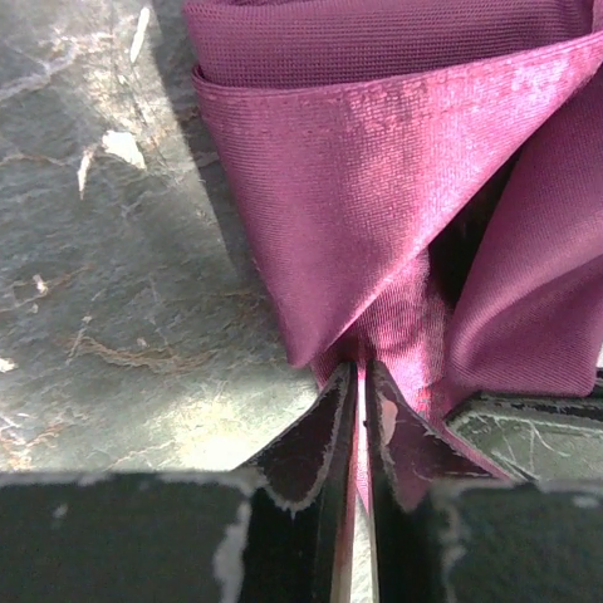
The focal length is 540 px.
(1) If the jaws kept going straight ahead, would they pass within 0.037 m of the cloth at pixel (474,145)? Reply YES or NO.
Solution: NO
